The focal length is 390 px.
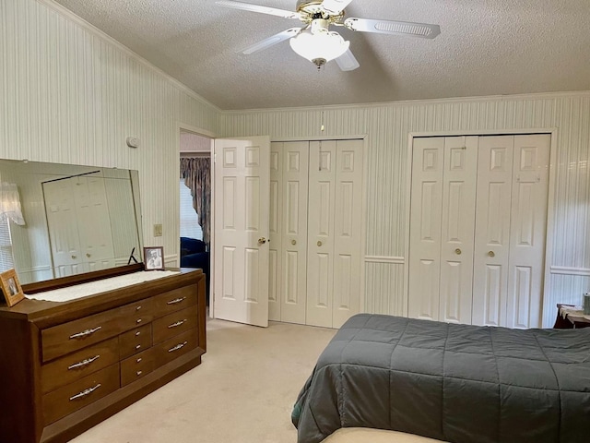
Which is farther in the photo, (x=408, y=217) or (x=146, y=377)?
(x=408, y=217)

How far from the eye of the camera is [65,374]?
212cm

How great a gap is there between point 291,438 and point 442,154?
2.89m

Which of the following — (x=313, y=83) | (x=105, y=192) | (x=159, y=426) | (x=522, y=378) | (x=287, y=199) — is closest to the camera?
(x=522, y=378)

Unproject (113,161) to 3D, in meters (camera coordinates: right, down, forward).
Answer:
(-1.39, -0.46, 3.02)

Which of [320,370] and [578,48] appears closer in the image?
[320,370]

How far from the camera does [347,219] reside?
418cm

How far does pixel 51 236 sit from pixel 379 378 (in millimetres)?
2185

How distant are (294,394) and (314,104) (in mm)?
2833

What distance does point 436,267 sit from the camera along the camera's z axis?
12.8 feet

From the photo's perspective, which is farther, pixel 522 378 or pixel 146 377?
pixel 146 377

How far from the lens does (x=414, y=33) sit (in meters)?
1.83

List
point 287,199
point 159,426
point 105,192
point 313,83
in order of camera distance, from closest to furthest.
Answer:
point 159,426, point 105,192, point 313,83, point 287,199

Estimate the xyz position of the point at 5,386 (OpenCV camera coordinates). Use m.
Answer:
(-1.48, 0.84, 2.00)

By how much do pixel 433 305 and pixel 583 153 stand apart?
6.26 ft

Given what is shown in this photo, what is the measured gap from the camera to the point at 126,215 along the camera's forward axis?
10.3ft

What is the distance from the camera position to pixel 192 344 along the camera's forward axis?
3164 mm

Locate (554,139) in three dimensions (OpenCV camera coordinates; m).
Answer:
(2.34, -0.74, 3.54)

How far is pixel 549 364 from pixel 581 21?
1971 mm

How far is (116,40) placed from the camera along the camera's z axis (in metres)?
2.89

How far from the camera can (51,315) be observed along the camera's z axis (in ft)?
6.62

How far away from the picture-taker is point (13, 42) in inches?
89.0

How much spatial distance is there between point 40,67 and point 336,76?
2.17 m
